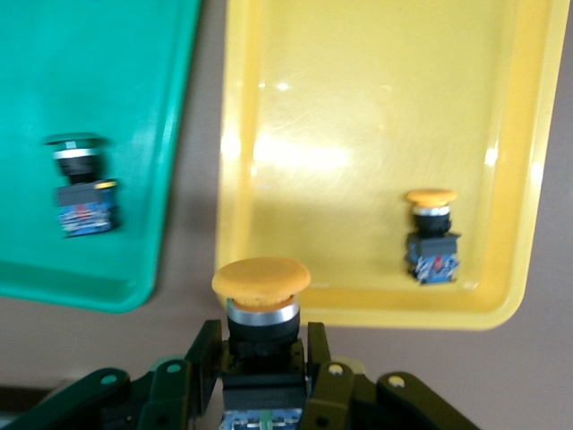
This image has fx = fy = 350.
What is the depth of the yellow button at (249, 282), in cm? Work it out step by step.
Actual size: about 4.0 cm
Endpoints: (213, 287), (310, 276)
Size in the image = sqrt((310 - 213)^2 + (287 - 276)^2) = 98 px
Depth = focal length * actual size / size in the image = 350 * 4.0 / 98 = 14.3 cm
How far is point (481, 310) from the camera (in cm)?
30.6
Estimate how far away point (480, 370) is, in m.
0.334
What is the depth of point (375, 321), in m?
0.296
